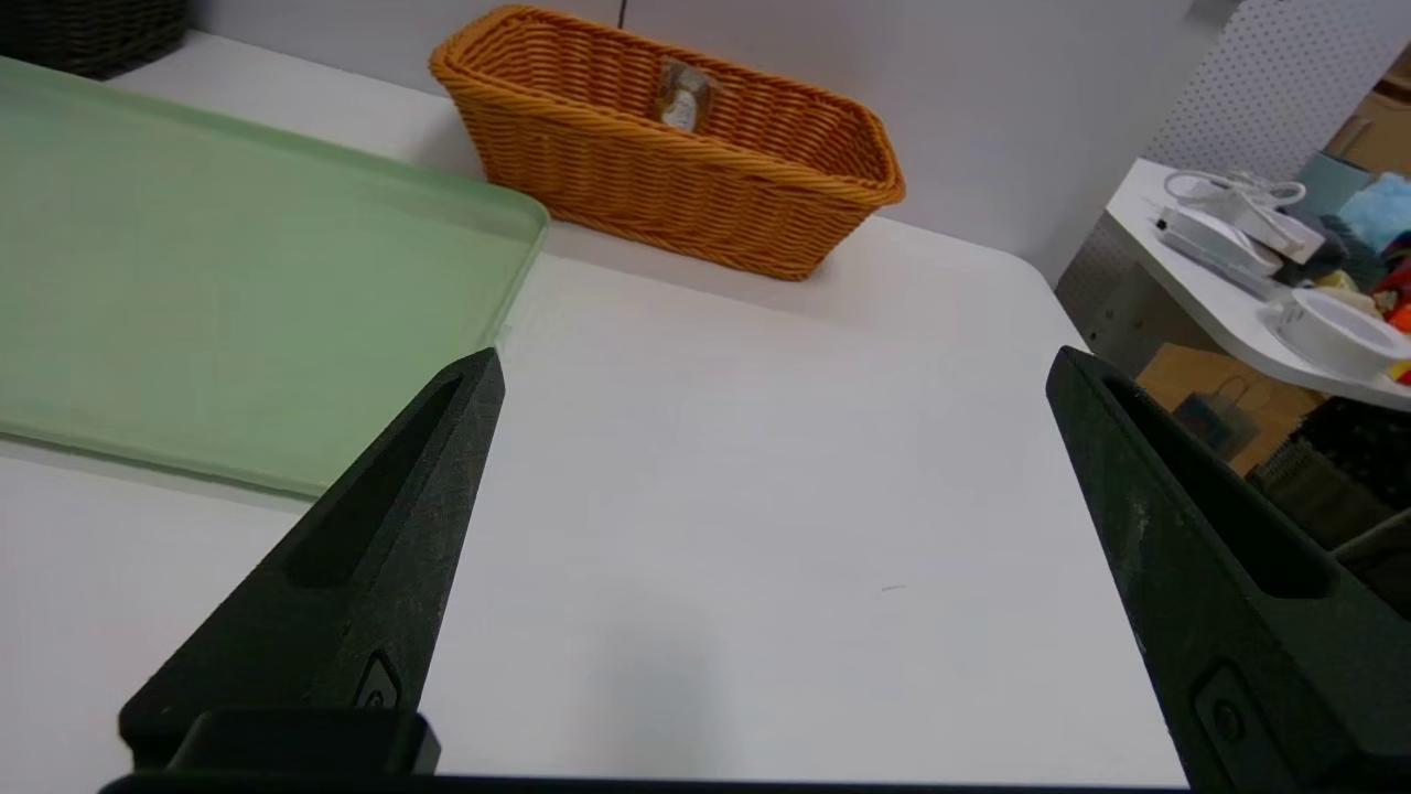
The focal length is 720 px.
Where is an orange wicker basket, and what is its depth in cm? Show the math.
Pixel: (746, 194)
Opposite edges: (437, 79), (876, 208)
Size in the image = sqrt((876 - 437)^2 + (208 - 79)^2) = 458 px
Real size ≈ 26.0 cm
Distance from the camera = focal length * real size / size in the image = 720 * 26.0 / 458 = 40.9 cm
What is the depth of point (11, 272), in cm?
31.1
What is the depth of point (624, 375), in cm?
37.1
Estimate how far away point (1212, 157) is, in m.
1.202
